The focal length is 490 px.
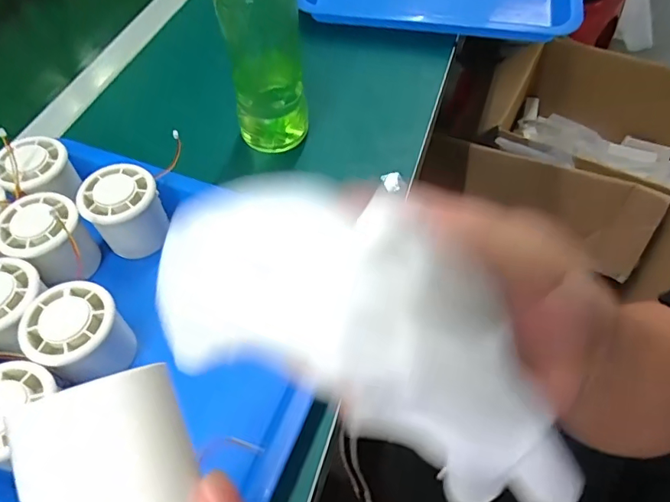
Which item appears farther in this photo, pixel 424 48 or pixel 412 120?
pixel 424 48

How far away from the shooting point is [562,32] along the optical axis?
1.809 feet

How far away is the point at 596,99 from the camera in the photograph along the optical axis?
1201mm

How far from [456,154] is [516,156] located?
0.108m

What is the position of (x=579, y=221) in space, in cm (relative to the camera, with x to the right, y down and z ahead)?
(47.3, -5.8, 94.1)

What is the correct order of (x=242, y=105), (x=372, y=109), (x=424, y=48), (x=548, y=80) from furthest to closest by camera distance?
(x=548, y=80)
(x=424, y=48)
(x=372, y=109)
(x=242, y=105)

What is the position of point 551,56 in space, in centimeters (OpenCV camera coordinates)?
(47.9, -42.9, 107.4)

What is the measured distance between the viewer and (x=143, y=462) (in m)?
0.149

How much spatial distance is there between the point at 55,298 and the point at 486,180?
79.9 centimetres

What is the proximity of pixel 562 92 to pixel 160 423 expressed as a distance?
1.277 meters

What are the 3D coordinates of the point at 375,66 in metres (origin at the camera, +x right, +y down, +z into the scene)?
(0.042, -0.195, 0.513)

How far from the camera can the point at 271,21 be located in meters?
0.398

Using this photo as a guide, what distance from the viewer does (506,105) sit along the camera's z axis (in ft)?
4.665

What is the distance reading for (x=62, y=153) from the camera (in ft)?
1.288

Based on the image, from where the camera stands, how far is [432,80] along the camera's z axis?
528 mm

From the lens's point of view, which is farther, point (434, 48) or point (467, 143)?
point (467, 143)

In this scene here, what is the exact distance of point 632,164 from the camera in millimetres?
1149

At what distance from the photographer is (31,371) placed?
11.35 inches

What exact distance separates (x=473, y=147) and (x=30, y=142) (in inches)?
28.13

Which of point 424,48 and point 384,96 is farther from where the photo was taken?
point 424,48

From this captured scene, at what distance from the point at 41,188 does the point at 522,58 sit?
1149mm

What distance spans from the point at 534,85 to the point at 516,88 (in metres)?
0.160

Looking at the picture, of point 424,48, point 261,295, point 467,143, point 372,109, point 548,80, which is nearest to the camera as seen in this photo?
point 261,295
